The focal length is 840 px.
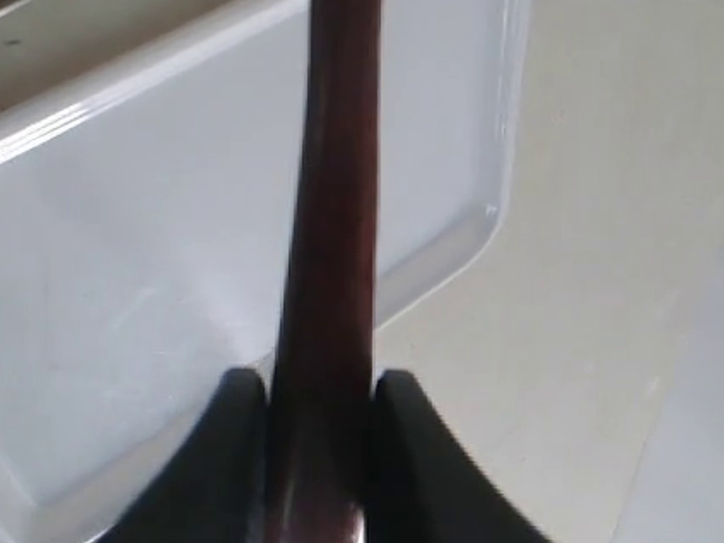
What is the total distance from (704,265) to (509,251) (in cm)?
32.6

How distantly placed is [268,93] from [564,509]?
72.6 centimetres

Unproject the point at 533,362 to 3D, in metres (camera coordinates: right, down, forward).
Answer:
(0.117, 0.062, 0.588)

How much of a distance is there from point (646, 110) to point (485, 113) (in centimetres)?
15.2

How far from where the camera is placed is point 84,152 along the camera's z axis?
0.789ft

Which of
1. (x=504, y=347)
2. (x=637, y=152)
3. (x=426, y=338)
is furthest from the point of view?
(x=504, y=347)

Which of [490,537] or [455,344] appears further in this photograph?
[455,344]

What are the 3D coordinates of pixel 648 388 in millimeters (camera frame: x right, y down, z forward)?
(273, 111, 833)

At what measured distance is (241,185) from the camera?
0.292 metres

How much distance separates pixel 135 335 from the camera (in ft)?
0.988

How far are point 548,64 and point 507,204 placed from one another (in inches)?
2.87

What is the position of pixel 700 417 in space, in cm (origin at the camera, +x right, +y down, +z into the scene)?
(32.5, 13.9, 84.5)

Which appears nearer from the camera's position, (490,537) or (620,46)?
(490,537)

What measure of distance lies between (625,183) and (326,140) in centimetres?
44.2

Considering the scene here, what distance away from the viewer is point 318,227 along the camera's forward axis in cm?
10.7

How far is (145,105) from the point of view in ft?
0.805

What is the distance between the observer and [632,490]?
1028 mm

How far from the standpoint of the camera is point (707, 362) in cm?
78.9

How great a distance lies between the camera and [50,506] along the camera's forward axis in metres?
0.325

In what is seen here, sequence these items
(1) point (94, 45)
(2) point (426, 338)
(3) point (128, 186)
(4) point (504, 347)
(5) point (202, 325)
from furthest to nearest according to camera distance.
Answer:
(4) point (504, 347), (2) point (426, 338), (5) point (202, 325), (3) point (128, 186), (1) point (94, 45)

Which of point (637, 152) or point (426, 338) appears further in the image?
point (637, 152)

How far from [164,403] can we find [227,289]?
0.181 ft

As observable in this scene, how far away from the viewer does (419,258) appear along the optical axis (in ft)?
1.313
